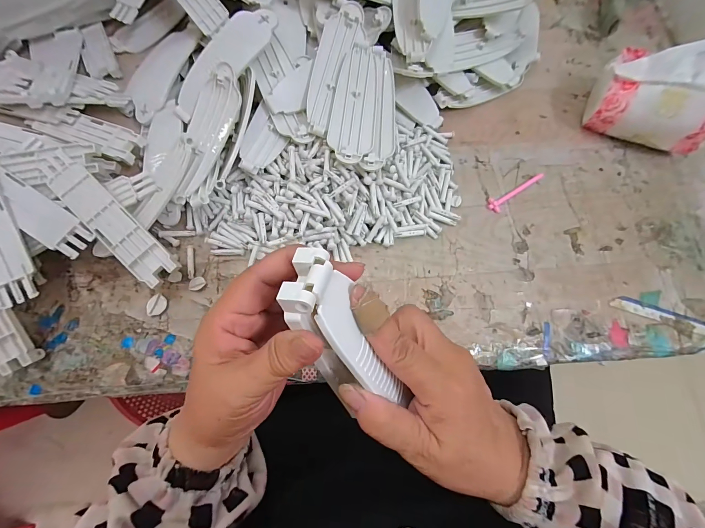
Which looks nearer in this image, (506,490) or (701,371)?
(506,490)

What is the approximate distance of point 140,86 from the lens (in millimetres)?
419

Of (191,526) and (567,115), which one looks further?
(567,115)

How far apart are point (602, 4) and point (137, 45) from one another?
2.441 feet

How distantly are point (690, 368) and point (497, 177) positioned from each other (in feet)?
4.594

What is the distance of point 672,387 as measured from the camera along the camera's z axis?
3.752ft

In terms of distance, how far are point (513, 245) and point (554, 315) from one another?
0.300 feet

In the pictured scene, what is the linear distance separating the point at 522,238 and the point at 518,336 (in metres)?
0.119

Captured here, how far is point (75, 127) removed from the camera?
1.322 ft

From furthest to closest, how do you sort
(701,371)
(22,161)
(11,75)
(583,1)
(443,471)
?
1. (701,371)
2. (583,1)
3. (11,75)
4. (22,161)
5. (443,471)

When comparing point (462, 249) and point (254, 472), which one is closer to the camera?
point (254, 472)

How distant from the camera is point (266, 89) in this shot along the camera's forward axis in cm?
37.9

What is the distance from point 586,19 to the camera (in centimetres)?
51.1

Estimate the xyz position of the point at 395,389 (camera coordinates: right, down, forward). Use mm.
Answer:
(27, 78, 195)

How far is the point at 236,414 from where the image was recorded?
162 mm

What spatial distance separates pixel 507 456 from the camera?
188mm

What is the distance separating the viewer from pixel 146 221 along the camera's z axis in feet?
1.138

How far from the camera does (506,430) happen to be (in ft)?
0.663

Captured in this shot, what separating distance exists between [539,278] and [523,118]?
0.232m

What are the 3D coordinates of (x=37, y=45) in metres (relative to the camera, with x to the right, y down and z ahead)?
(-0.466, -0.325, 0.467)

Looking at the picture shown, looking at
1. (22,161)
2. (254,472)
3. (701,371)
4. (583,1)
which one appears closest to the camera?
(254,472)

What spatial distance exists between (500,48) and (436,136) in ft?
0.531

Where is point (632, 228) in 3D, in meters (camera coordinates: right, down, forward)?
(0.350, -0.044, 0.395)
